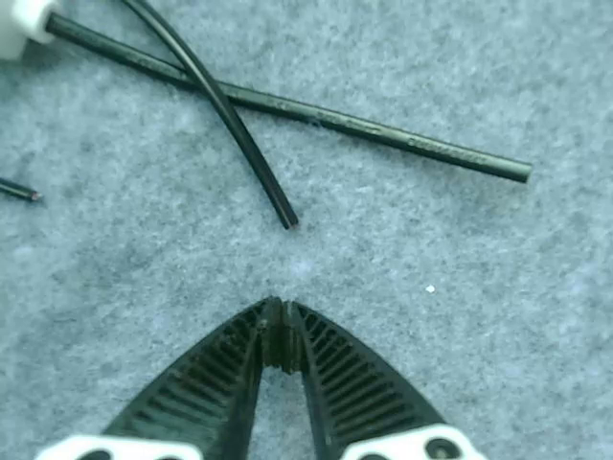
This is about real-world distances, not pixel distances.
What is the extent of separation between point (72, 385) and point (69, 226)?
0.047m

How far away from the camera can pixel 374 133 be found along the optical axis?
0.116 meters

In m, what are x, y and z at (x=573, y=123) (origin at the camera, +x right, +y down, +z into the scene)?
(0.070, -0.029, 0.118)

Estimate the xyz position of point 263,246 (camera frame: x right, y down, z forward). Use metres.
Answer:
(-0.015, 0.005, 0.124)

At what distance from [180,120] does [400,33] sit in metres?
0.065

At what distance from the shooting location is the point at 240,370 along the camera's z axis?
0.096m

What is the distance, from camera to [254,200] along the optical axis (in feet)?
0.405

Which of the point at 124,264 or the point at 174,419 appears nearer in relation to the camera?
the point at 174,419

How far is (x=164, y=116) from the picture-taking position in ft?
0.397

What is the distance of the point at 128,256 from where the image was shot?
0.409ft

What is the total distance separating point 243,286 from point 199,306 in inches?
0.56

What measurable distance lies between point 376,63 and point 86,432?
0.446 feet

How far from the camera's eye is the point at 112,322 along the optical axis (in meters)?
0.126

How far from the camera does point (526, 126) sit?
0.119m

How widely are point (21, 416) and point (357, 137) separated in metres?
0.128

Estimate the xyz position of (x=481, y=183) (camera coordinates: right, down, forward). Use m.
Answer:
(0.045, -0.013, 0.120)

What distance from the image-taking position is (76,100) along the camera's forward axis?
0.394 ft

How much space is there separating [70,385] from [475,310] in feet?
0.391

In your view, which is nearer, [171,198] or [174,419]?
[174,419]

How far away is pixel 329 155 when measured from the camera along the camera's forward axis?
122 mm
